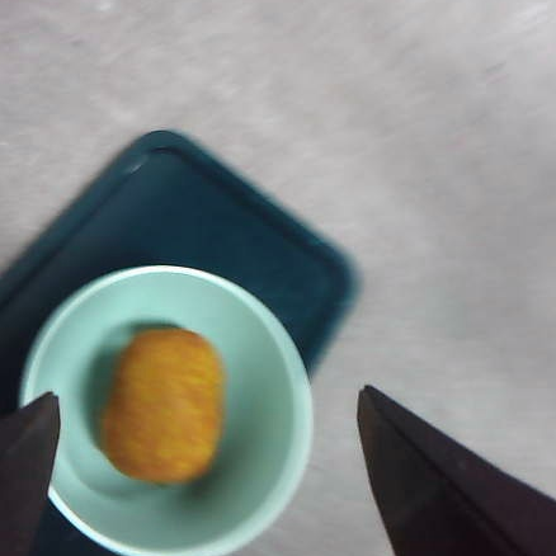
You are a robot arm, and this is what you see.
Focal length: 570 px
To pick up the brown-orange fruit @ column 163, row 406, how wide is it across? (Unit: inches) 2.2 in
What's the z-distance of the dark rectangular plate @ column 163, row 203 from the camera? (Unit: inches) 13.5 in
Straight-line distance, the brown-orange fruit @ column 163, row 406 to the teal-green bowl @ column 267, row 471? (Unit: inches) 2.1 in
